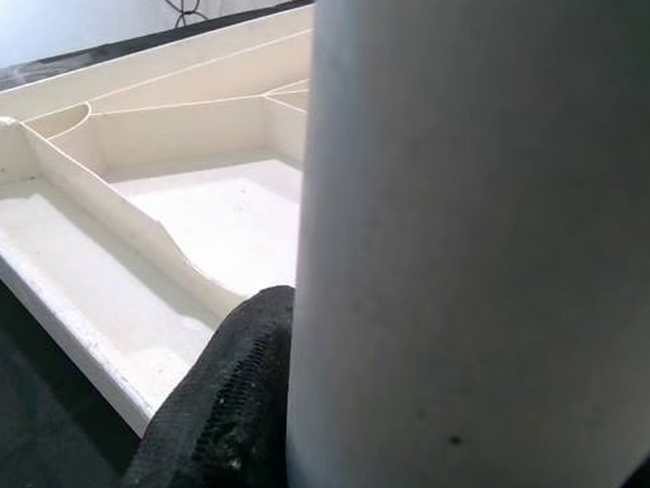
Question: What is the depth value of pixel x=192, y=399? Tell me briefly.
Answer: Somewhere near 6.5 centimeters.

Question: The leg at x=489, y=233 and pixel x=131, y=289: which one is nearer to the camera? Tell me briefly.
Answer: The closer one is the leg at x=489, y=233.

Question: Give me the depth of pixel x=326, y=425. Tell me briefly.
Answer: The depth is 5.6 centimeters.

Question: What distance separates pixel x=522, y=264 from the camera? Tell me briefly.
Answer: The depth is 4.5 centimeters.

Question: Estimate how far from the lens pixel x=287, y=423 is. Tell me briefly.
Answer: I'd estimate 6.4 centimeters.

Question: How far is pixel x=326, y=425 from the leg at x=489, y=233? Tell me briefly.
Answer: 2.7 centimeters or so.

